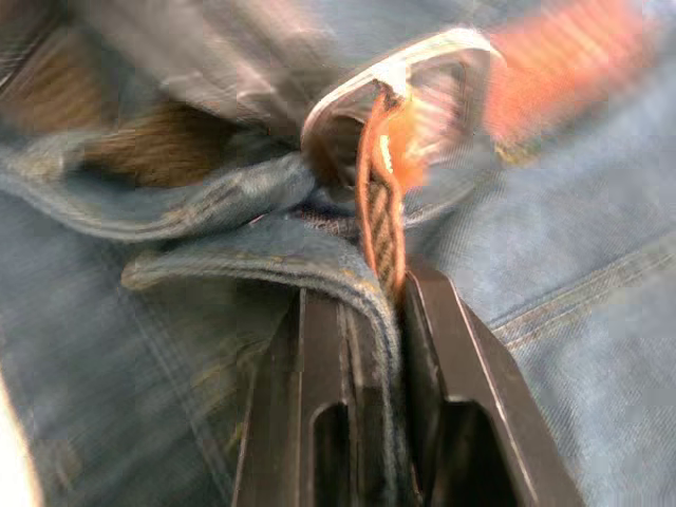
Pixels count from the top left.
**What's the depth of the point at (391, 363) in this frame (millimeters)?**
The point at (391, 363) sits about 67 millimeters away.

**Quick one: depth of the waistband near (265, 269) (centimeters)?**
7.6 centimeters or so.

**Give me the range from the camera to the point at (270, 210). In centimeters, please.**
Estimated at 8.9 centimeters.

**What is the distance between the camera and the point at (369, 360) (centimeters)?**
It's 6.5 centimeters away.

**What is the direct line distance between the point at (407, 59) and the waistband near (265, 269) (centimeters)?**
Approximately 5.6 centimeters.

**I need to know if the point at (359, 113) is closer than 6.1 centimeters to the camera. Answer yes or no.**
No

